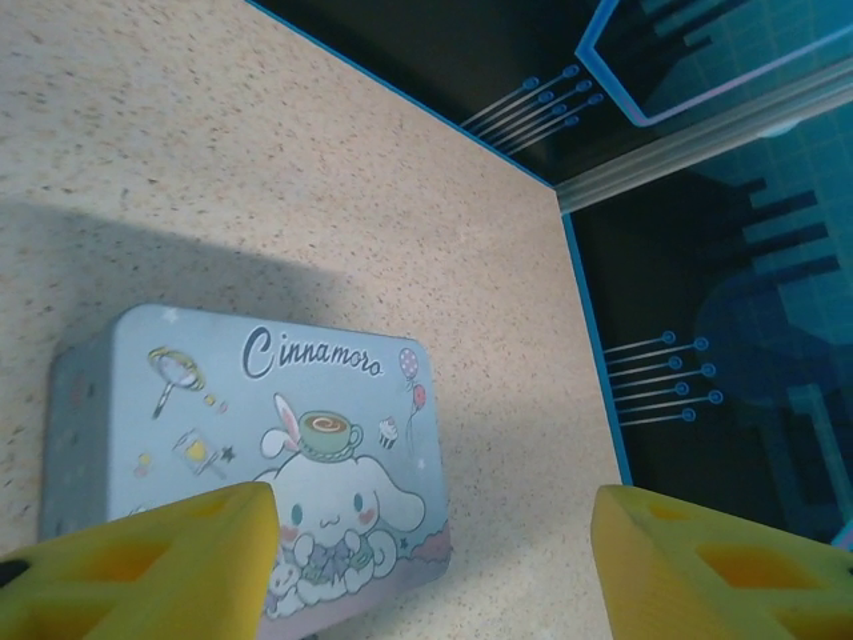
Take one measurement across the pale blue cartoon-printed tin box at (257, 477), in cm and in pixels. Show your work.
True size: about 18.8 cm
Edge pixels: (46, 449), (445, 503)
Size in pixels = sqrt((445 - 46)^2 + (503 - 449)^2) = 403 px
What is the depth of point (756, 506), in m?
0.66
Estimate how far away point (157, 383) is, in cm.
18.4
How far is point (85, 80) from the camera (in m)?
0.27
